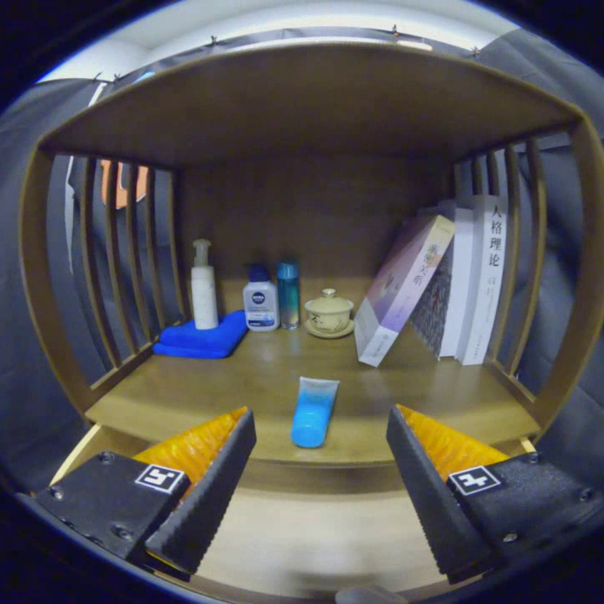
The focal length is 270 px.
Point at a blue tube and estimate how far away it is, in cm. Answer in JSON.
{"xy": [315, 412], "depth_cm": 22.8}
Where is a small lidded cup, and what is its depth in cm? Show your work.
Pixel: (329, 313)
Edge pixels: (306, 313), (351, 313)
Span in the image = 351 − 306 = 45 px
True span ≈ 7.2 cm
Distance = focal length × true span ÷ span in the image = 270 × 7.2 ÷ 45 = 43.2 cm
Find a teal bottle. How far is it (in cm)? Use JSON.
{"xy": [288, 294], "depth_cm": 47.1}
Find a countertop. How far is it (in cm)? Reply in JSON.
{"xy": [186, 395], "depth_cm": 28.1}
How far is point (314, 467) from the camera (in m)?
0.19
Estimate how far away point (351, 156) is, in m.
0.41
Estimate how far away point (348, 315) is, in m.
0.45
